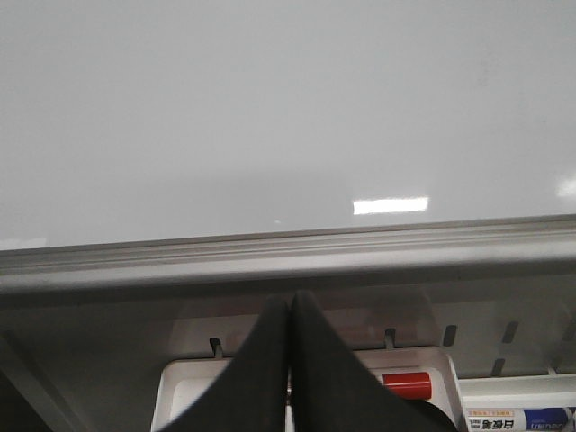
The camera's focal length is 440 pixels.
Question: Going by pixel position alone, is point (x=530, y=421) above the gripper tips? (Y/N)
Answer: N

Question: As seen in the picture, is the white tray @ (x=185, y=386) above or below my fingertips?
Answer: below

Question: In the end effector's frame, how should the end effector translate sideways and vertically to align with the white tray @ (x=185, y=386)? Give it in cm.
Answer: 7.4 cm to the left, then 16.0 cm down

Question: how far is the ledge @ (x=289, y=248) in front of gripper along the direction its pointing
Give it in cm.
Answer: 8.2 cm

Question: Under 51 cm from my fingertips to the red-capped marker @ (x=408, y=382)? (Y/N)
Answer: Y

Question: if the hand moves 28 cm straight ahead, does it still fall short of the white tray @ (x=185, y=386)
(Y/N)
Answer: N

